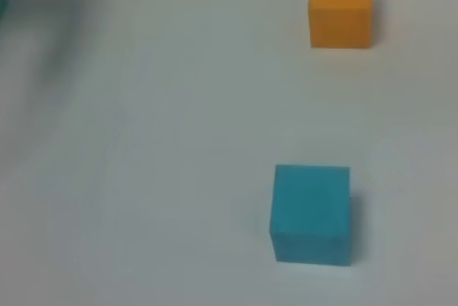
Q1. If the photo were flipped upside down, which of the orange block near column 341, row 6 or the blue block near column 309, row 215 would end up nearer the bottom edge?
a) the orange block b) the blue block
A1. a)

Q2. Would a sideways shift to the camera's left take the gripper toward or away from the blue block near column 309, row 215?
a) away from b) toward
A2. a)

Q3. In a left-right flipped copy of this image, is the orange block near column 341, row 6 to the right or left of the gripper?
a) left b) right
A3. a)

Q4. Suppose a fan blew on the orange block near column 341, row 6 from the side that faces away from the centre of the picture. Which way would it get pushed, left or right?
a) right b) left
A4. b)

